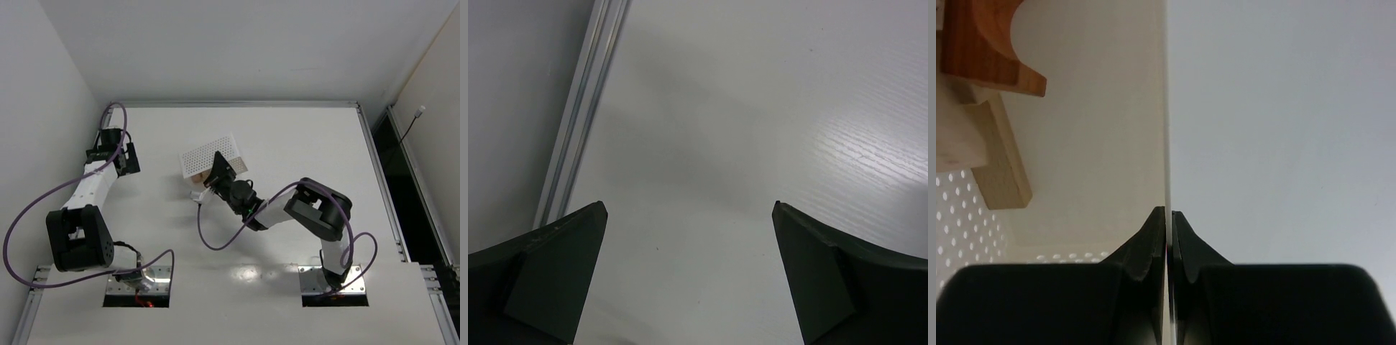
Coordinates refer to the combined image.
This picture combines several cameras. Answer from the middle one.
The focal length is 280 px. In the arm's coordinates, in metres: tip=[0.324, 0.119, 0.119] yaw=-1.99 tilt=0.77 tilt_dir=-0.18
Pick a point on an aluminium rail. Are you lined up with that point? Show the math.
Aluminium rail: at (576, 122)
Spot straight below the gripper: (721, 177)
Offset right in the picture ≈ -0.157 m
Offset up in the picture ≈ 0.053 m
Picture right, in the arm's axes = (cos(yaw), sin(yaw)) = (cos(-1.99), sin(-1.99)) = (-0.407, -0.913)
Picture up, in the arm's axes = (-sin(yaw), cos(yaw)) = (0.913, -0.407)
Move = offset right × picture right + offset up × picture up = -0.157 × (-0.407, -0.913) + 0.053 × (0.913, -0.407) = (0.112, 0.122) m
Goal = tip + move = (0.324, 0.119) + (0.112, 0.122) = (0.436, 0.241) m
Length of the move = √(0.112² + 0.122²) = 0.166 m
Lined up (within 0.02 m)? 0.166 ≥ 0.02, so no
